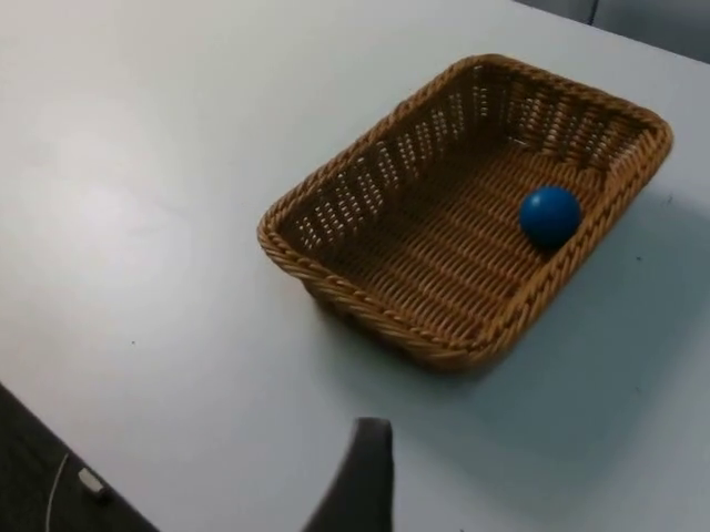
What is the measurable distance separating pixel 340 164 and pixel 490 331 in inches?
7.16

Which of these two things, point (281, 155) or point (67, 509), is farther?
point (67, 509)

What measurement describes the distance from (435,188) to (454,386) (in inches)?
7.48

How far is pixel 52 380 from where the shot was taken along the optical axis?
44.9 cm

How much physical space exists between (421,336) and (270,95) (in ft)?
1.20

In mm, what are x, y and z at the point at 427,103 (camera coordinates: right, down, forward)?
(60, -150, 557)

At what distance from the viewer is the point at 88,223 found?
54.7 centimetres

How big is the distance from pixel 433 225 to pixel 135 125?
299 mm

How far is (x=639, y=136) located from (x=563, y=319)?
0.557 feet

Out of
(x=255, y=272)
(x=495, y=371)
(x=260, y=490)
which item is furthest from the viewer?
(x=255, y=272)

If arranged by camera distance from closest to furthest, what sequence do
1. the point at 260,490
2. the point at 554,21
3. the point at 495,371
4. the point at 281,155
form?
the point at 260,490 < the point at 495,371 < the point at 281,155 < the point at 554,21

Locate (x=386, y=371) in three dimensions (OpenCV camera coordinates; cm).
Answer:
(2.2, 5.8, 45.2)

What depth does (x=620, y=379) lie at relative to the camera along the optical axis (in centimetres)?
44.8

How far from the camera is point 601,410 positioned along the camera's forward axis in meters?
0.43

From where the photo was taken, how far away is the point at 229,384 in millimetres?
447

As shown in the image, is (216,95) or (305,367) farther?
(216,95)

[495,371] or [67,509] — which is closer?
[495,371]

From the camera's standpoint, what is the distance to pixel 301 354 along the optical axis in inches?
18.19

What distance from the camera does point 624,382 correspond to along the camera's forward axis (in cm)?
44.6

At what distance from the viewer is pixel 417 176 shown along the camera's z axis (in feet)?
1.87

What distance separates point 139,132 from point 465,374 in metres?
0.38

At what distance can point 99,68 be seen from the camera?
69.5 centimetres

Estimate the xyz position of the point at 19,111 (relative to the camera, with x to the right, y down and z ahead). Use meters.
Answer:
(-0.317, -0.165, 0.646)
